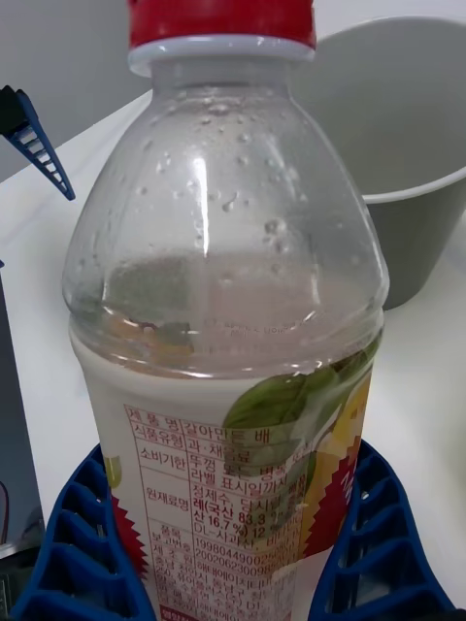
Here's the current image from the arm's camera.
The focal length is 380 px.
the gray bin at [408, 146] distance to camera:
0.399 m
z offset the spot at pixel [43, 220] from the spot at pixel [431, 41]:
0.357 m
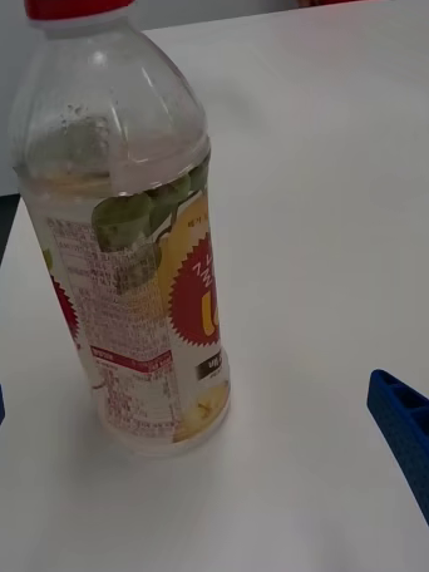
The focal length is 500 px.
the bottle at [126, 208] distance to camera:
0.141 m
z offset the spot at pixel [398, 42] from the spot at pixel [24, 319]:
0.395 m
